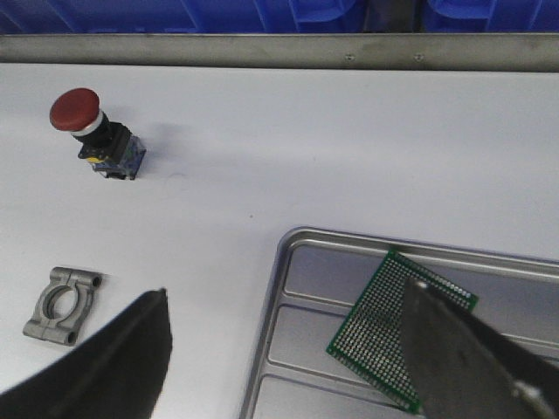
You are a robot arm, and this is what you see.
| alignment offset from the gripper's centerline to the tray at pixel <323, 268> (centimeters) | right 2.8; down 7.5 |
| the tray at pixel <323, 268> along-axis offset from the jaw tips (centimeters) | 15.9 |
